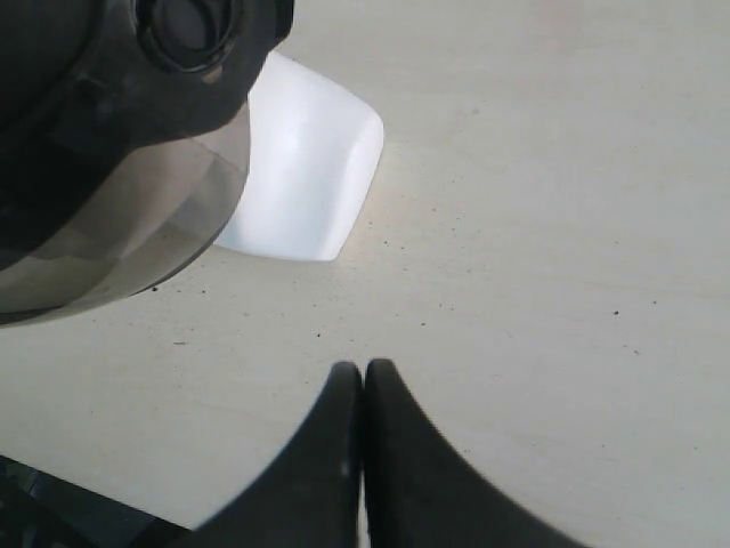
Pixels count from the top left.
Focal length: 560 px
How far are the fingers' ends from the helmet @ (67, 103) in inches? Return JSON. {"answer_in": 3.9}
